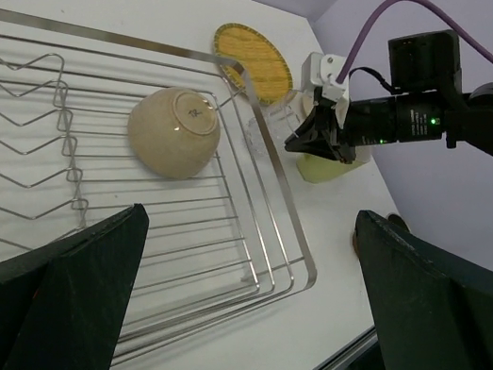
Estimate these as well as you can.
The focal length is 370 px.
If the rack at (53, 89) stays put, which way does the beige bowl at (172, 125) go to reach it, right or left?

left

With a forward move of 140 mm, do the fingertips end up beyond where they'd be level with the rack at (53, 89)? Answer yes or no.

no

